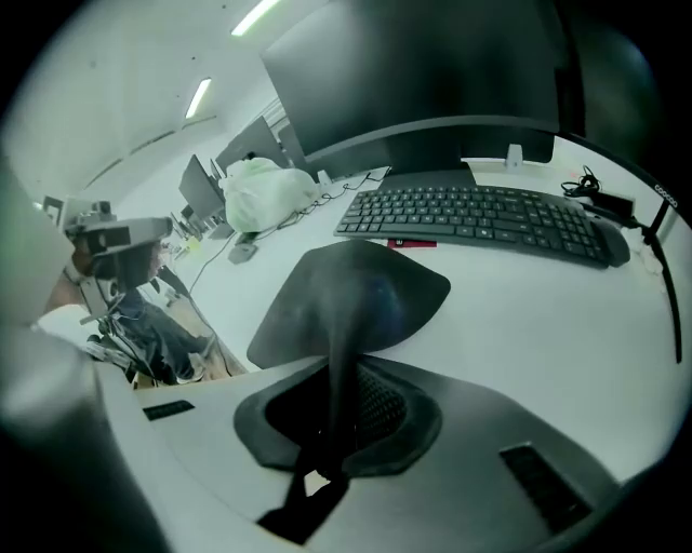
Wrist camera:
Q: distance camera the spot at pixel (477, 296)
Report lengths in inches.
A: 5.5 inches.
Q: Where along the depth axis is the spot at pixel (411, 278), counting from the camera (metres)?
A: 0.171 metres.
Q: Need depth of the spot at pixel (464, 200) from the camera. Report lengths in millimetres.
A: 202 millimetres.
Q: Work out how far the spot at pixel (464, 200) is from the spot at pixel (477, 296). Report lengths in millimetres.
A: 154 millimetres.
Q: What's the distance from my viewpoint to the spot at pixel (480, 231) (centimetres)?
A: 16.6 centimetres.
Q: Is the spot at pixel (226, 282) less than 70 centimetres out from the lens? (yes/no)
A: Yes.
